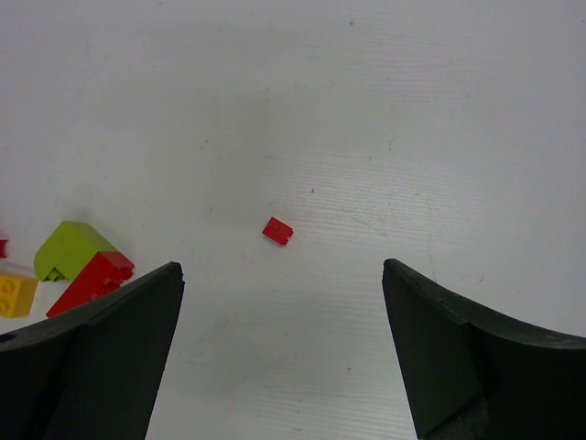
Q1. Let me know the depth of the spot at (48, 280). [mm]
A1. 283 mm

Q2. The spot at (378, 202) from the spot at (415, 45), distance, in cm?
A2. 14.2 cm

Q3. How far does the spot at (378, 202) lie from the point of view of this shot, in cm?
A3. 30.0 cm

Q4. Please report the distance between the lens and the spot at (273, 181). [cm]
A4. 30.6 cm

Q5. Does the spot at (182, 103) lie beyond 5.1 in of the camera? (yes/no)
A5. Yes

